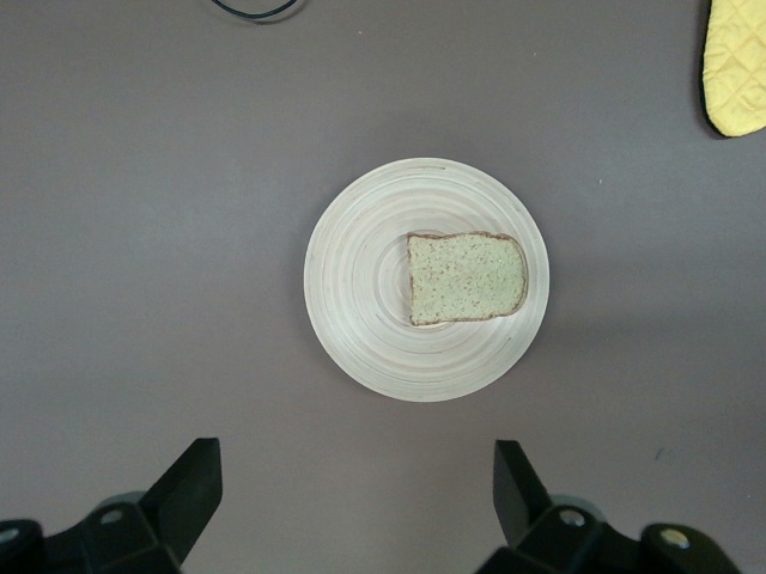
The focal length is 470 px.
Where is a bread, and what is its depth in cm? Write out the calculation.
Pixel: (467, 275)
Opposite edges: (411, 280), (527, 274)
Span in pixels = sqrt((527 - 411)^2 + (280 - 274)^2) = 116 px
Real span: about 14.2 cm
Depth = focal length * real span / span in pixels = 470 * 14.2 / 116 = 57.5 cm
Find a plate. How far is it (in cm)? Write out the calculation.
Pixel: (354, 272)
Opposite edges: (340, 366), (512, 193)
Span in pixels = sqrt((512 - 340)^2 + (366 - 193)^2) = 244 px
Real span: about 30.7 cm
Depth = focal length * real span / span in pixels = 470 * 30.7 / 244 = 59.1 cm
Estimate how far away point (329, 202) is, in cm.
61.0
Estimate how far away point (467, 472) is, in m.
0.646
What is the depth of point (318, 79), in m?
0.589
